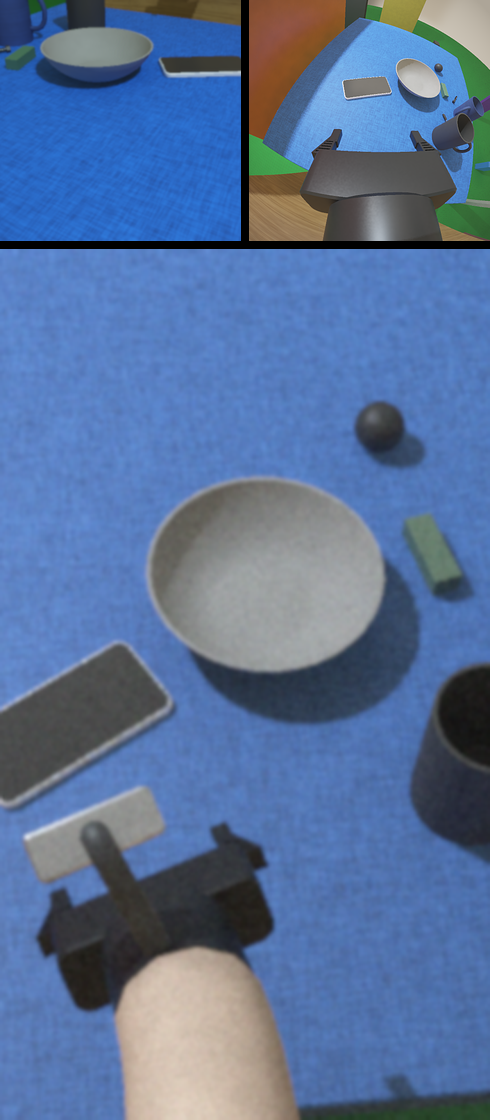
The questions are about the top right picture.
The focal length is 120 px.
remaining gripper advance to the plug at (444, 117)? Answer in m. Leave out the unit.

0.210

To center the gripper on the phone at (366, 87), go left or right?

left

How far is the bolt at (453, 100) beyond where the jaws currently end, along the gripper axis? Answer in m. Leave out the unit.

0.277

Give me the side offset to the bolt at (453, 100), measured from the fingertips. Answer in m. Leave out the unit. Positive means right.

0.343

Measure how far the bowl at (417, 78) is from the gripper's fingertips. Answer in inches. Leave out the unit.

14.7

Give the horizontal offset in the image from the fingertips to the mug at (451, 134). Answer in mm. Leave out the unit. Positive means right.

204

